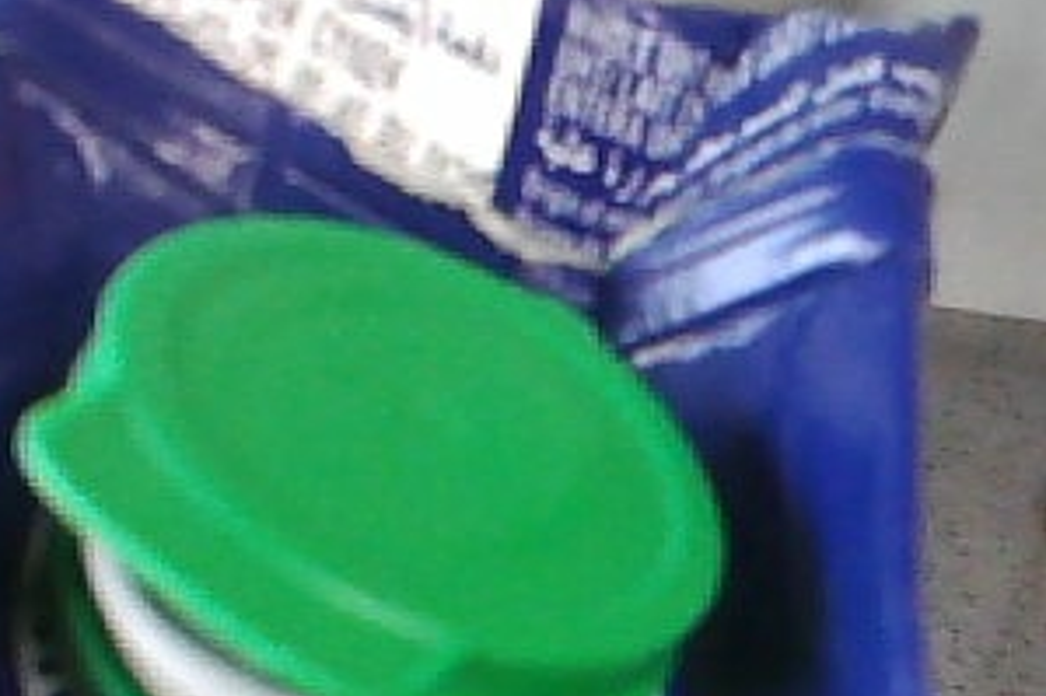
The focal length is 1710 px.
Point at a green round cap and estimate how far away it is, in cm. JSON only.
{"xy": [369, 456], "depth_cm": 7.0}
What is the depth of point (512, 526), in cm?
7.0
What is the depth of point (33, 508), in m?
0.072
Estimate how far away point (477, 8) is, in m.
0.088
